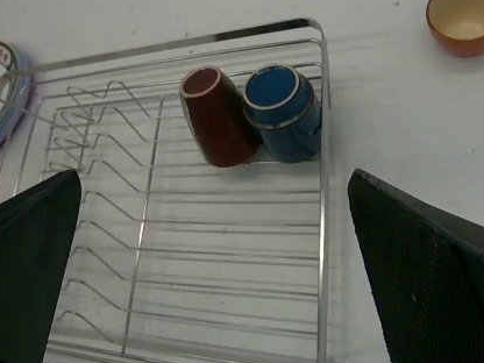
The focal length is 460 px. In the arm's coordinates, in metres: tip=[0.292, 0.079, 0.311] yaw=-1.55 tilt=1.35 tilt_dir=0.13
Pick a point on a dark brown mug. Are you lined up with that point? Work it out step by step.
Dark brown mug: pixel (227, 141)
Going straight down, the gripper lands at: (369, 271)
Offset right in the image ≈ -0.101 m
Offset up in the image ≈ 0.114 m
Image right, in the arm's axes = (cos(yaw), sin(yaw)) = (cos(-1.55), sin(-1.55)) = (0.021, -1.000)
Image up, in the arm's axes = (-sin(yaw), cos(yaw)) = (1.000, 0.021)
Move = offset right · image right + offset up · image up = -0.101 · (0.021, -1.000) + 0.114 · (1.000, 0.021) = (0.112, 0.103) m
Goal = tip + move = (0.292, 0.079) + (0.112, 0.103) = (0.404, 0.182) m
Length of the move = √(0.112² + 0.103²) = 0.152 m
Lined up (within 0.02 m)? 0.152 ≥ 0.02, so no
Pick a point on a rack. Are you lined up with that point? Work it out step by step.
Rack: pixel (199, 284)
Going straight down, the gripper lands at: (369, 271)
Offset right in the image ≈ -0.166 m
Offset up in the image ≈ -0.003 m
Image right, in the arm's axes = (cos(yaw), sin(yaw)) = (cos(-1.55), sin(-1.55)) = (0.021, -1.000)
Image up, in the arm's axes = (-sin(yaw), cos(yaw)) = (1.000, 0.021)
Move = offset right · image right + offset up · image up = -0.166 · (0.021, -1.000) + (-0.003) · (1.000, 0.021) = (-0.006, 0.166) m
Goal = tip + move = (0.292, 0.079) + (-0.006, 0.166) = (0.286, 0.245) m
Length of the move = √((-0.006)² + 0.166²) = 0.166 m
Lined up (within 0.02 m)? 0.166 ≥ 0.02, so no
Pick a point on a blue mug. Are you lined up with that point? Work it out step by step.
Blue mug: pixel (282, 106)
Going straight down, the gripper lands at: (369, 271)
Offset right in the image ≈ -0.035 m
Offset up in the image ≈ 0.119 m
Image right, in the arm's axes = (cos(yaw), sin(yaw)) = (cos(-1.55), sin(-1.55)) = (0.021, -1.000)
Image up, in the arm's axes = (-sin(yaw), cos(yaw)) = (1.000, 0.021)
Move = offset right · image right + offset up · image up = -0.035 · (0.021, -1.000) + 0.119 · (1.000, 0.021) = (0.118, 0.037) m
Goal = tip + move = (0.292, 0.079) + (0.118, 0.037) = (0.410, 0.116) m
Length of the move = √(0.118² + 0.037²) = 0.124 m
Lined up (within 0.02 m)? 0.124 ≥ 0.02, so no
